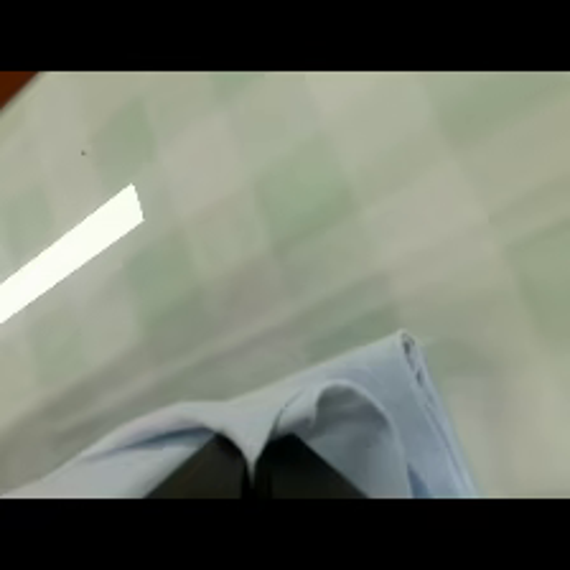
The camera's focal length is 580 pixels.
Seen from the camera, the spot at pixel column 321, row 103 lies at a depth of 25 cm.
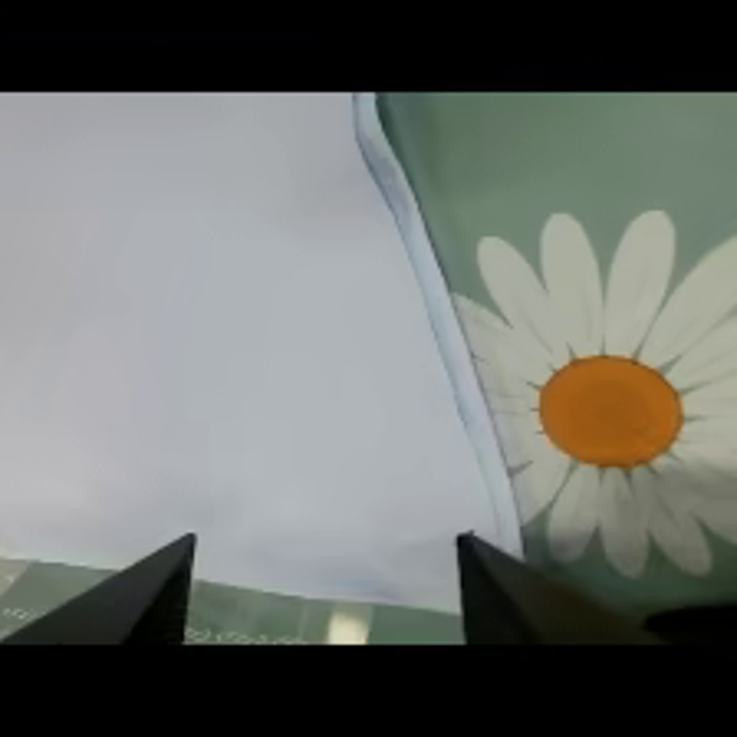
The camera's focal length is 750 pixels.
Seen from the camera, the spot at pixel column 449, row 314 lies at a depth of 23 cm.
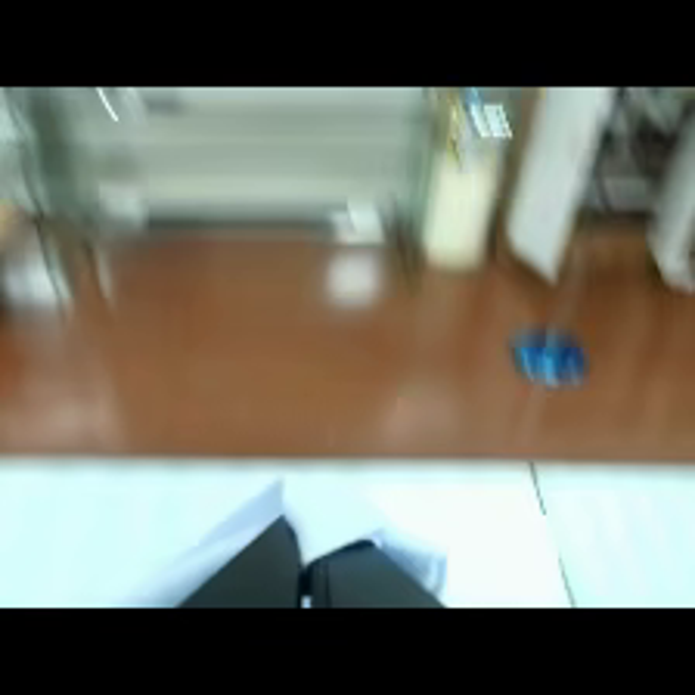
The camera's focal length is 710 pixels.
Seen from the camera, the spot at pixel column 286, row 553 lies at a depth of 16 cm.
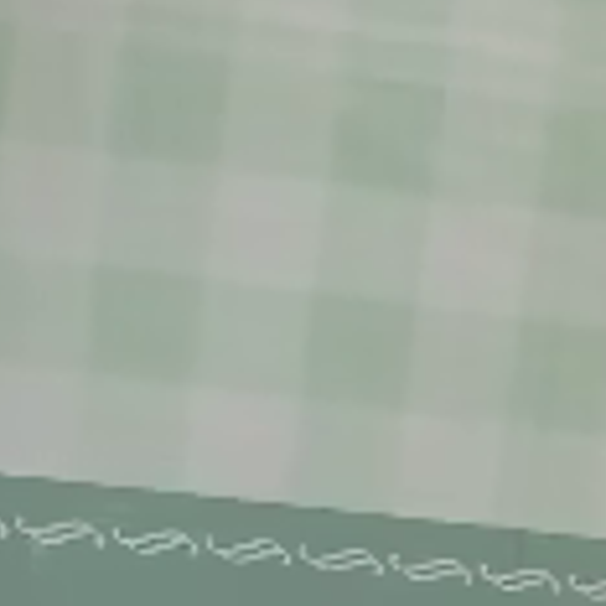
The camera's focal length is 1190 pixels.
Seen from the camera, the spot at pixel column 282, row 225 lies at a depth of 46 cm.
